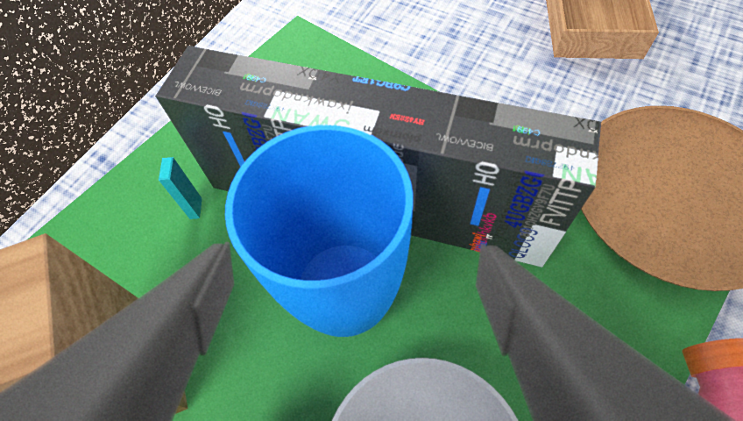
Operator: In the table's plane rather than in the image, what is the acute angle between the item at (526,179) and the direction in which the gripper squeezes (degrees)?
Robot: 17
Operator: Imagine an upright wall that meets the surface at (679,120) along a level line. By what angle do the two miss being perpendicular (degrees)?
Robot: 25
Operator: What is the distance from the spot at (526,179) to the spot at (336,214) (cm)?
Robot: 11.5
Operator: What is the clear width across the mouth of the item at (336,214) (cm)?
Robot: 7.6
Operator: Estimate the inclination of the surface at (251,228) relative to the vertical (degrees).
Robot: 2
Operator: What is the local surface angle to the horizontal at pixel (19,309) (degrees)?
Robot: 0
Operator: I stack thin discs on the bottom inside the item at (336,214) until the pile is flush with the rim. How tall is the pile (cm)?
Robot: 11.1
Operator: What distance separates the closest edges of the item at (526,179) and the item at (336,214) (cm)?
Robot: 0.7
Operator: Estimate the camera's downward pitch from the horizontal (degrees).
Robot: 61
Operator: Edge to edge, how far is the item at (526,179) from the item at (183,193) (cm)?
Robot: 1.1
